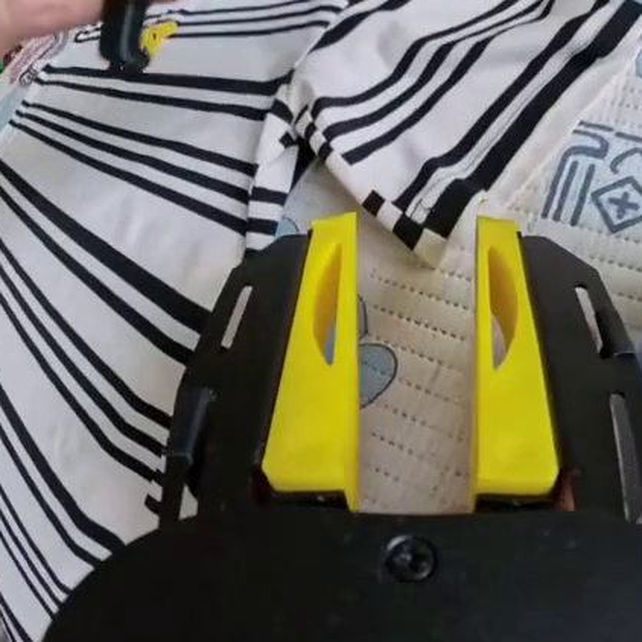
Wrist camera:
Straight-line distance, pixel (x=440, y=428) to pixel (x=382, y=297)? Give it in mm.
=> The 3D distance between pixel (x=440, y=428) and pixel (x=382, y=297) comes to 98 millimetres.
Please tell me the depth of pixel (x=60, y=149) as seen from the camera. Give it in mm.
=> Judging by eye, pixel (x=60, y=149) is 535 millimetres from the camera.
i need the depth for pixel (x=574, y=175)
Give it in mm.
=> The camera sees pixel (x=574, y=175) at a depth of 255 millimetres.
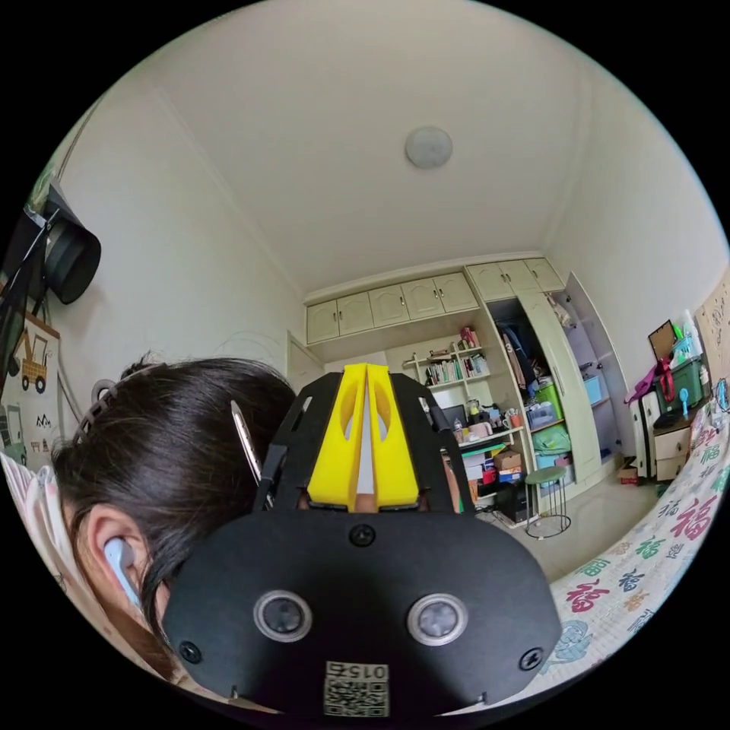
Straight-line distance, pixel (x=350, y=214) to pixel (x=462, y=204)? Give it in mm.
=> The 3D distance between pixel (x=350, y=214) and pixel (x=462, y=204) comes to 1556 millimetres.
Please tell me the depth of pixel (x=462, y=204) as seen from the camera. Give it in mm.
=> Judging by eye, pixel (x=462, y=204) is 2226 millimetres from the camera.
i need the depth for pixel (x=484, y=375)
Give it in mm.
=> The camera sees pixel (x=484, y=375) at a depth of 3212 millimetres.
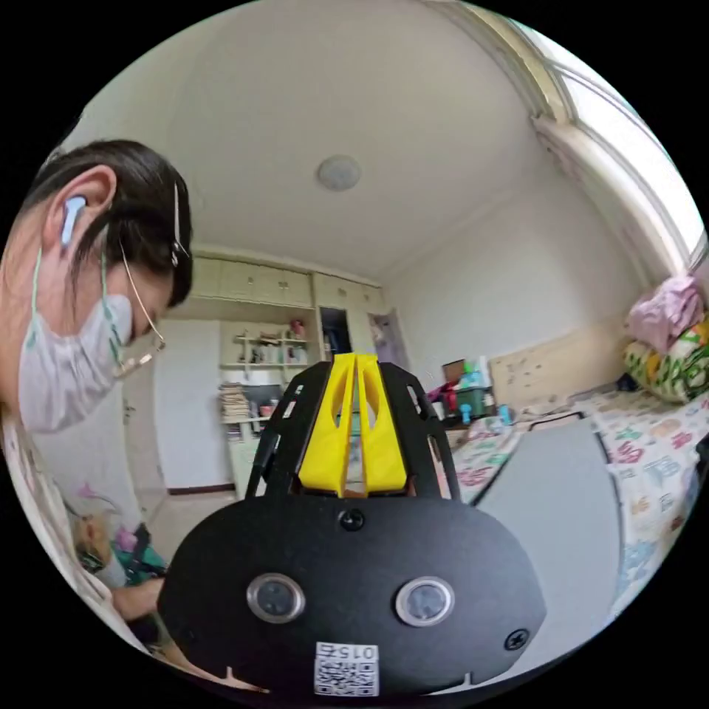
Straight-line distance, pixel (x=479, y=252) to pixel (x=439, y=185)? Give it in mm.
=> The 3D distance between pixel (x=479, y=252) and pixel (x=439, y=185) comes to 1350 millimetres.
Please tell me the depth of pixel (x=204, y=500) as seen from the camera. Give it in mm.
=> Judging by eye, pixel (x=204, y=500) is 2242 millimetres from the camera.
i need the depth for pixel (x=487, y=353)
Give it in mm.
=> The camera sees pixel (x=487, y=353) at a depth of 3015 millimetres.
